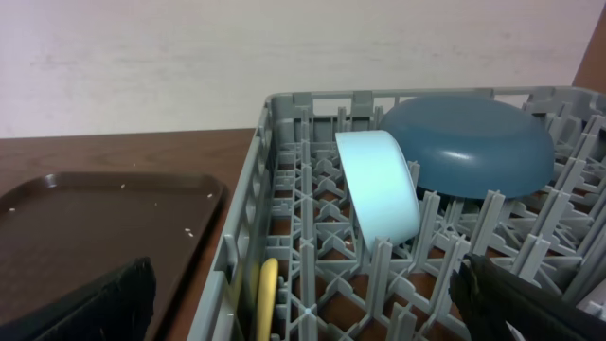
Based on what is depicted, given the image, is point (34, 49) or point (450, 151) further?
point (34, 49)

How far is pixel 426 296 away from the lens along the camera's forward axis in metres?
0.273

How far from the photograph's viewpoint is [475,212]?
1.135 ft

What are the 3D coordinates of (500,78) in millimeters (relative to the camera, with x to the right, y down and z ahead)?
(386, -175, 587)

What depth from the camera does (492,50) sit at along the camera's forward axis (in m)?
0.562

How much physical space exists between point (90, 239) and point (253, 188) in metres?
0.218

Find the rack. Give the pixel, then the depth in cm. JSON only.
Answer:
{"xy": [312, 98], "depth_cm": 48.8}

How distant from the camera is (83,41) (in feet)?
1.740

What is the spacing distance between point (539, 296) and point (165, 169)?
502 mm

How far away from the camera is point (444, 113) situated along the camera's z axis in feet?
1.170

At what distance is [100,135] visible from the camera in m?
0.612

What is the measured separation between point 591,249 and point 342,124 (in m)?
0.332

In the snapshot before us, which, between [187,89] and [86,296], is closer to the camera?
[86,296]

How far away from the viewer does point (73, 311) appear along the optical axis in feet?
0.206

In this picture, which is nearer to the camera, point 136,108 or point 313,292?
point 313,292

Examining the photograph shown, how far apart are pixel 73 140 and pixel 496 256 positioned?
715 mm

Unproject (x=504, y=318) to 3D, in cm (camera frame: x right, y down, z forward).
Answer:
(4.7, 3.4, 6.9)

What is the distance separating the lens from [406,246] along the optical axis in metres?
0.306
